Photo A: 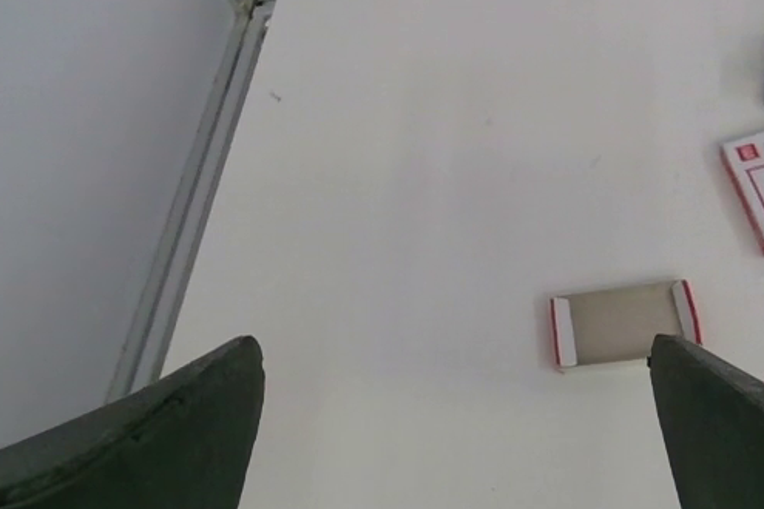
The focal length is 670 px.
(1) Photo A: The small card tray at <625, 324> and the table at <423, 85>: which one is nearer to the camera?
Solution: the small card tray
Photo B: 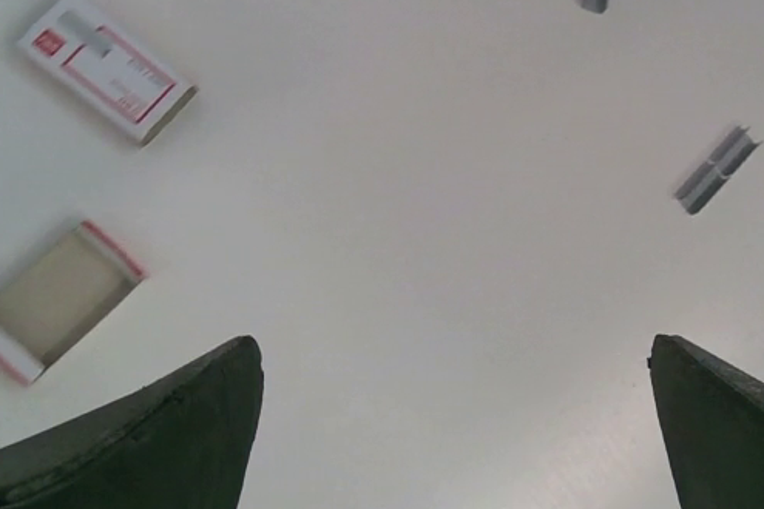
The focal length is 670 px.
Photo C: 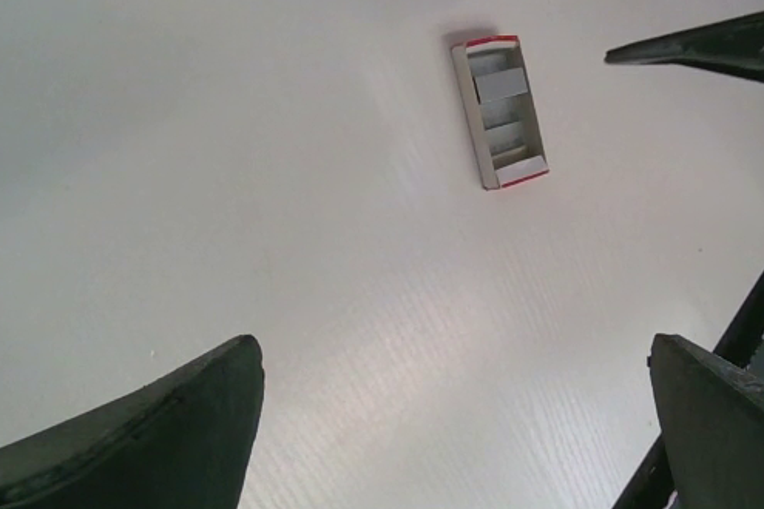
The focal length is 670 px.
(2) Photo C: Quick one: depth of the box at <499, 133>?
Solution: 32 cm
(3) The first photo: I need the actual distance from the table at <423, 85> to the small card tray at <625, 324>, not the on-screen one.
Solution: 21 cm
